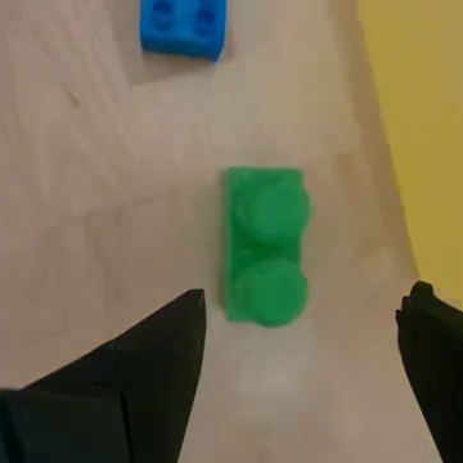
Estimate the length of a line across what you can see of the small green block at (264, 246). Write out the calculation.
Physical span ≈ 3.0 cm
Edges: (225, 246), (300, 246)
Span in pixels = 300 - 225 = 75 px
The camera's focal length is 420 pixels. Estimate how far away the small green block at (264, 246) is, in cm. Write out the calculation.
Depth = focal length × physical span / span in pixels = 420 × 3.0 / 75 = 16.8 cm
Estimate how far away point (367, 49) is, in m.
0.18
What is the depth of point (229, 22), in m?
0.17
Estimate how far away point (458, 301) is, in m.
0.20
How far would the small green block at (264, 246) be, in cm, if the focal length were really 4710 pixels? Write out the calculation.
Depth = focal length × physical span / span in pixels = 4710 × 3.0 / 75 = 188.4 cm
